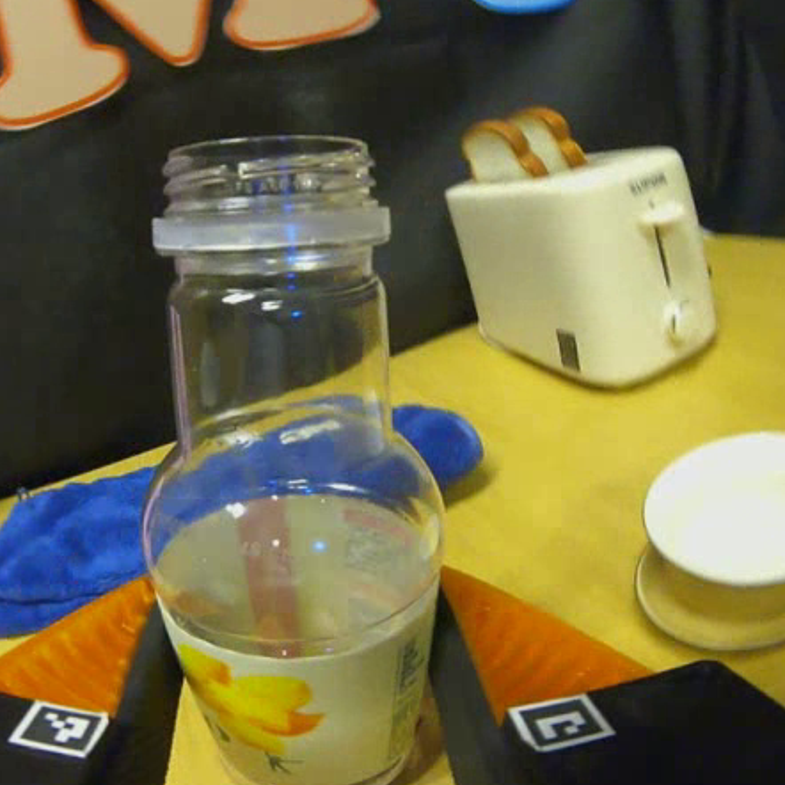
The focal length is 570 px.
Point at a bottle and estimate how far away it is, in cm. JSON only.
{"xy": [293, 494], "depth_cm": 8.7}
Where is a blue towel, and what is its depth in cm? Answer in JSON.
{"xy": [41, 556], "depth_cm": 26.5}
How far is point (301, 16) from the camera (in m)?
0.46
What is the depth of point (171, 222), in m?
0.08
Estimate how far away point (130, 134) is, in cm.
46.0
